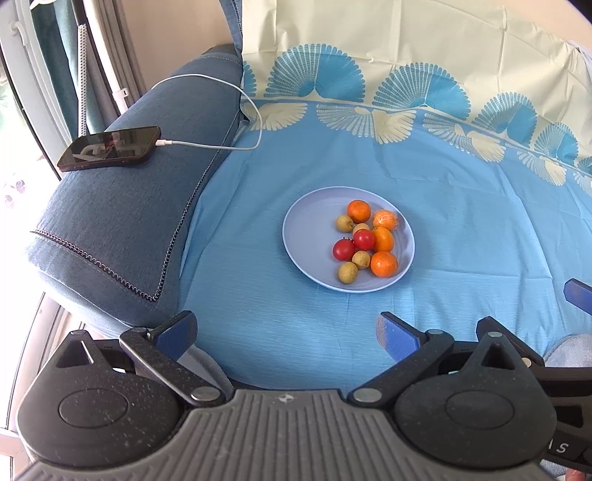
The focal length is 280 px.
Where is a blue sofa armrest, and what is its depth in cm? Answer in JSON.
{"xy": [122, 222], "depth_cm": 27.9}
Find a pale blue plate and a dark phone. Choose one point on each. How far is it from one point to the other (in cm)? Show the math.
Pale blue plate: at (307, 237), depth ≈ 41.1 cm
Dark phone: at (109, 148), depth ≈ 30.6 cm
Offset in the image plane ≈ 30.2 cm
Depth offset = 41.1 − 30.6 = 10.5 cm
Straight-line distance = √(offset in the image plane² + depth offset²) = √(30.2² + 10.5²) = 32.0 cm
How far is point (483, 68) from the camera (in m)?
0.490
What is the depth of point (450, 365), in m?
0.082
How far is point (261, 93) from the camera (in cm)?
62.7
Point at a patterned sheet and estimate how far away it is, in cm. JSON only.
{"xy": [463, 222], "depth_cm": 43.1}
